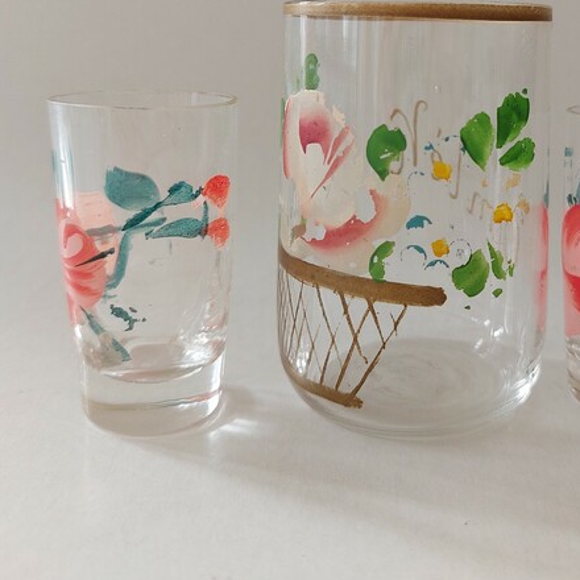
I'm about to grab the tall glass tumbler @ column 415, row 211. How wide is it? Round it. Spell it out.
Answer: six centimetres
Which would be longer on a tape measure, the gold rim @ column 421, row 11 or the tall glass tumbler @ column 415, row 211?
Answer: the tall glass tumbler
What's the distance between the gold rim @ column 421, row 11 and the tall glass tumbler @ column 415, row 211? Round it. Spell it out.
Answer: five centimetres
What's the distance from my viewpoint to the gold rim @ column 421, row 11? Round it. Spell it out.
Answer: thirty-five centimetres
